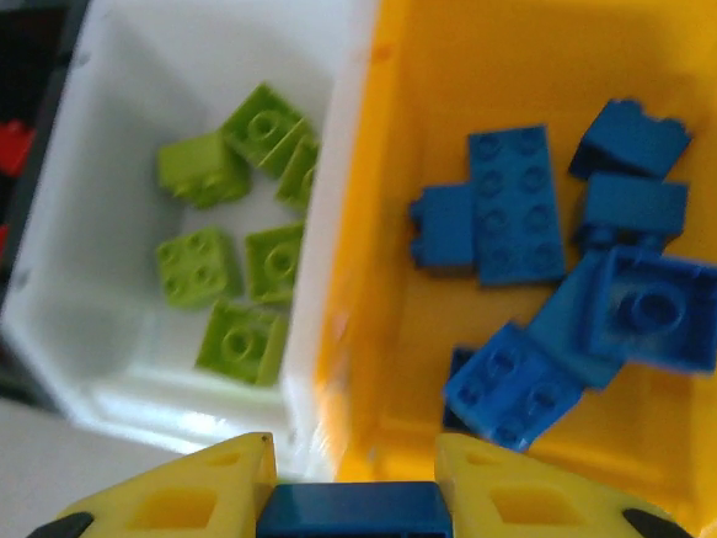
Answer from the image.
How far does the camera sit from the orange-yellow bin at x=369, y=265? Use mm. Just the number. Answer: 147
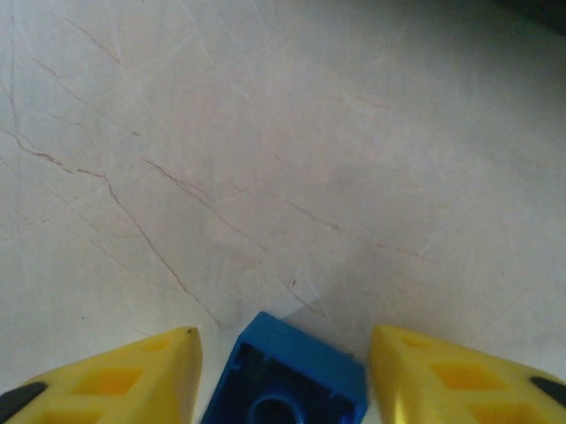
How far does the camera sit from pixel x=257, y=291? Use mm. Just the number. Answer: 100
